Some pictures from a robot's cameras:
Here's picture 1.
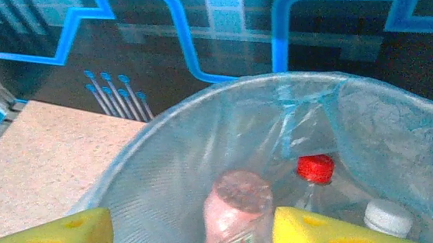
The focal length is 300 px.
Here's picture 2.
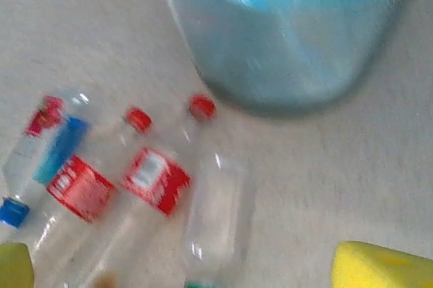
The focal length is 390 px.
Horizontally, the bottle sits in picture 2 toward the left.
